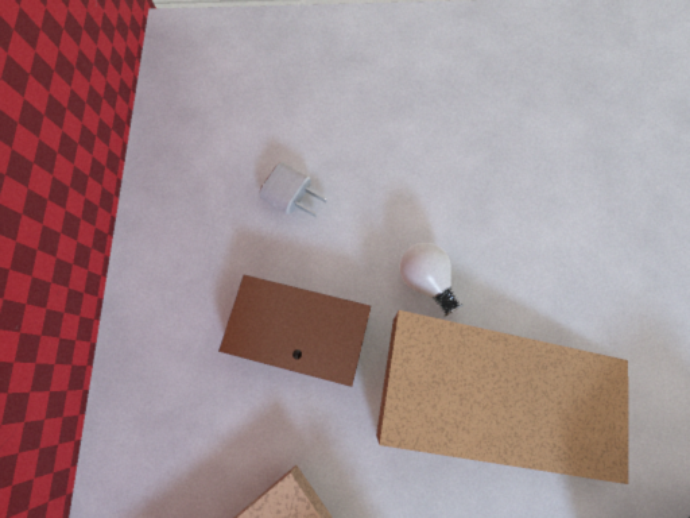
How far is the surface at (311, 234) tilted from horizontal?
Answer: 0°
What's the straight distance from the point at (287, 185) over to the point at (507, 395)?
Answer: 7 inches
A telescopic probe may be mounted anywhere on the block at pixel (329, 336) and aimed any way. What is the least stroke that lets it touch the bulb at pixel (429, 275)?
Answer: 1 inch
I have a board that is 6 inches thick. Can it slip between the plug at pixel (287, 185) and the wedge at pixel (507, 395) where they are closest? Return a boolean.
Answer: False
